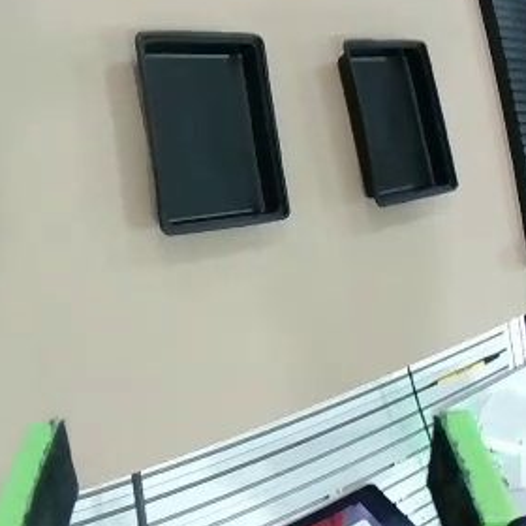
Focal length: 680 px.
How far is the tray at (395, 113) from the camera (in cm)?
80.6
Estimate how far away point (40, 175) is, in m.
0.568
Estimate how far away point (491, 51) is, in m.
0.917
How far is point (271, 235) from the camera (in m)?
0.688
